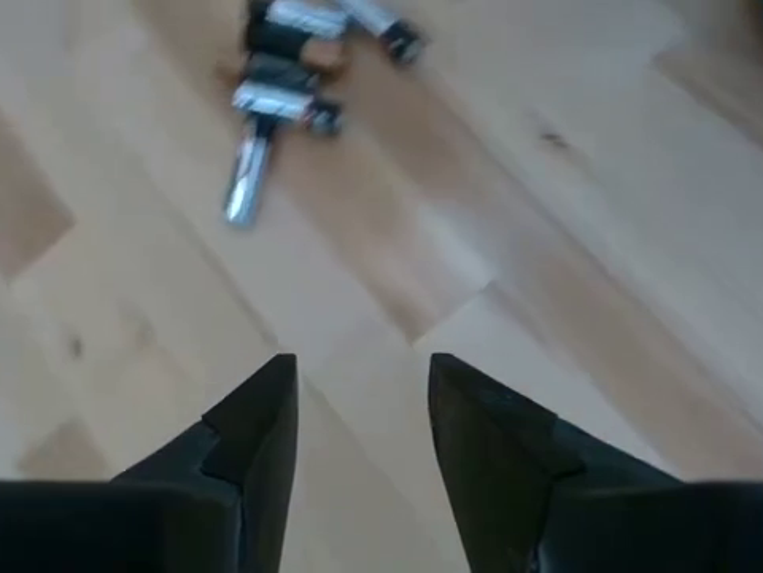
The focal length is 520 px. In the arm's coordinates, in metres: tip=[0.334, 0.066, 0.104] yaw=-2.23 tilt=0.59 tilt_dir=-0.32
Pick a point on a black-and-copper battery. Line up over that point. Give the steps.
Black-and-copper battery: pixel (259, 126)
Where the gripper would land: (394, 387)
Gap right in the image ≈ -0.055 m
Gap up in the image ≈ 0.115 m
Image right, in the arm's axes = (cos(yaw), sin(yaw)) = (cos(-2.23), sin(-2.23)) = (-0.612, -0.790)
Image up, in the arm's axes = (-sin(yaw), cos(yaw)) = (0.790, -0.612)
Move = gap right · image right + gap up · image up = -0.055 · (-0.612, -0.790) + 0.115 · (0.790, -0.612) = (0.125, -0.027) m
Goal = tip + move = (0.334, 0.066) + (0.125, -0.027) = (0.459, 0.039) m
Length of the move = √(0.125² + (-0.027)²) = 0.128 m
Already lined up (within 0.02 m)? 0.128 ≥ 0.02, so no
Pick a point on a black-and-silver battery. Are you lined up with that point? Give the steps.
Black-and-silver battery: pixel (298, 109)
Where the gripper would land: (394, 387)
Gap right in the image ≈ -0.037 m
Gap up in the image ≈ 0.119 m
Image right, in the arm's axes = (cos(yaw), sin(yaw)) = (cos(-2.23), sin(-2.23)) = (-0.612, -0.790)
Image up, in the arm's axes = (-sin(yaw), cos(yaw)) = (0.790, -0.612)
Move = gap right · image right + gap up · image up = -0.037 · (-0.612, -0.790) + 0.119 · (0.790, -0.612) = (0.117, -0.044) m
Goal = tip + move = (0.334, 0.066) + (0.117, -0.044) = (0.451, 0.022) m
Length of the move = √(0.117² + (-0.044)²) = 0.125 m
Lined up (within 0.02 m)? 0.125 ≥ 0.02, so no
